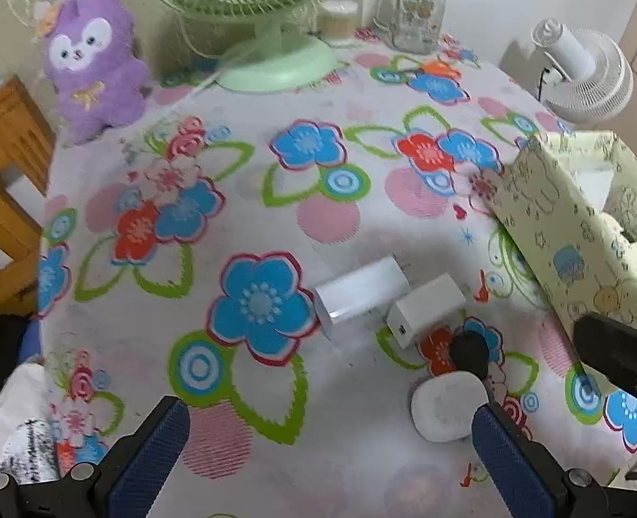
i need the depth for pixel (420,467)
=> About 19.1cm.
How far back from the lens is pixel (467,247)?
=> Around 27.9cm.
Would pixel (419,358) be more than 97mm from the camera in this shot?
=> yes
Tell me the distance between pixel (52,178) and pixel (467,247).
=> Just about 51.3cm.
